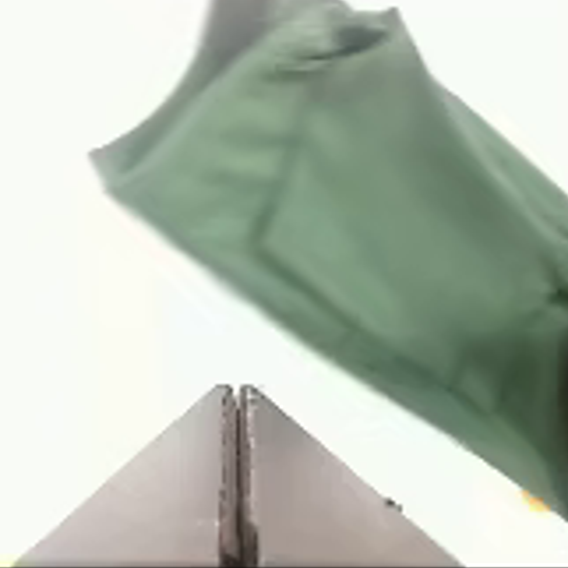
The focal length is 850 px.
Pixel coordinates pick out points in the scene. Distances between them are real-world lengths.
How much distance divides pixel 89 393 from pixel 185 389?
0.149 ft

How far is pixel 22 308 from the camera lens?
1.178ft

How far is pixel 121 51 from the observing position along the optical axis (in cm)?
37.9

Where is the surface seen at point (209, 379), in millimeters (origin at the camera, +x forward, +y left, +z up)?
(401, 35, -45)

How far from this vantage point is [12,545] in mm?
352

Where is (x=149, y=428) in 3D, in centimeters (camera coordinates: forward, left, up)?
(38.5, 6.1, -6.6)

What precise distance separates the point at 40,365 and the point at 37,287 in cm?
3.4

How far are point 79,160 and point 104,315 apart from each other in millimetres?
70

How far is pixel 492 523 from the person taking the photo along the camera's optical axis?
0.48 m

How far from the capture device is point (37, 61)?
36.4 centimetres

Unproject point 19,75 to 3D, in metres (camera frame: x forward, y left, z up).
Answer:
(0.360, 0.114, 0.090)

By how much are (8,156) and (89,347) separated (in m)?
0.09

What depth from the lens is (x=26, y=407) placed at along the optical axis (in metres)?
0.36

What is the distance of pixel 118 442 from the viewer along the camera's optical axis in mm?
378

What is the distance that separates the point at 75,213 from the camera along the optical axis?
0.37m

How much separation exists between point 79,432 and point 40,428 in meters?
0.02

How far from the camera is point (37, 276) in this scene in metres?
0.36

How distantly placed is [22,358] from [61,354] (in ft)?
0.06
